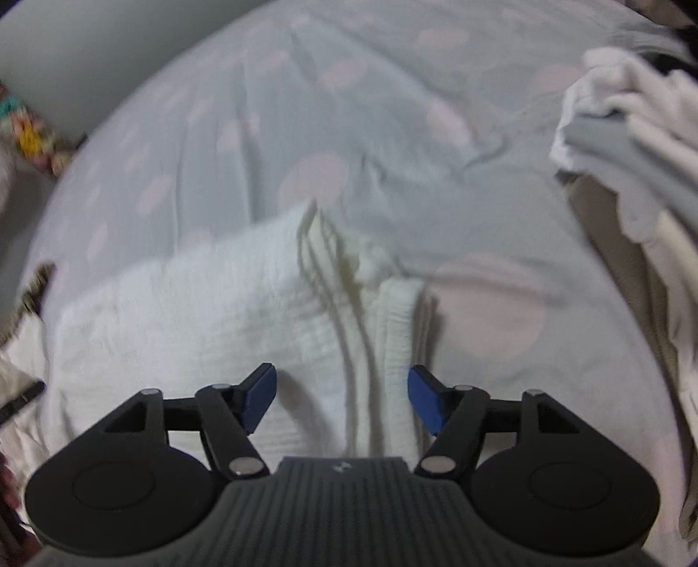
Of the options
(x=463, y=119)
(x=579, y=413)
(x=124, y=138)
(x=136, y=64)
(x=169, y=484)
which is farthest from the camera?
(x=136, y=64)

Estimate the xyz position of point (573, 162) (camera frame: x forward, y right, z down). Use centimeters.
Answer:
(15.6, 14.9, -7.8)

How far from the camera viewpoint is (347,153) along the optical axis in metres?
0.262

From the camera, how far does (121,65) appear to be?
3.637 ft

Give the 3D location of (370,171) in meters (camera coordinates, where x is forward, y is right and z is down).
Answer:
(0.245, 0.022, -0.090)

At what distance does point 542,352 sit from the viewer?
0.150m

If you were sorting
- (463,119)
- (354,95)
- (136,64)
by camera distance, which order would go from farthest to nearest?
(136,64) > (354,95) > (463,119)

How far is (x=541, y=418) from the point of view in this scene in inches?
2.69

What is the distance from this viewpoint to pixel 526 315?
16.1cm

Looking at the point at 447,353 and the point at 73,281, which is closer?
the point at 447,353

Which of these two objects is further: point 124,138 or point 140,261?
point 124,138

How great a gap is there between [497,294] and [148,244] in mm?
359

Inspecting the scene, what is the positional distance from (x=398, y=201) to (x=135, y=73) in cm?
186.2

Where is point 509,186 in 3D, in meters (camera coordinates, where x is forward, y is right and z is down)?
(0.196, 0.117, -0.068)

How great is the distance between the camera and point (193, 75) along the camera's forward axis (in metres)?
0.563

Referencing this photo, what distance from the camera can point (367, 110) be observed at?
0.279 m

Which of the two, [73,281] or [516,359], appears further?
[73,281]

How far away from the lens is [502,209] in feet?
0.629

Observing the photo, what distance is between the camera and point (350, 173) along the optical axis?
0.251m

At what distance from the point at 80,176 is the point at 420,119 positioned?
36.50 inches

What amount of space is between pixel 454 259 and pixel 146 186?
429mm

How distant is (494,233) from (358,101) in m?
0.200

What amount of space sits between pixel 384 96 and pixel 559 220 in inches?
8.12
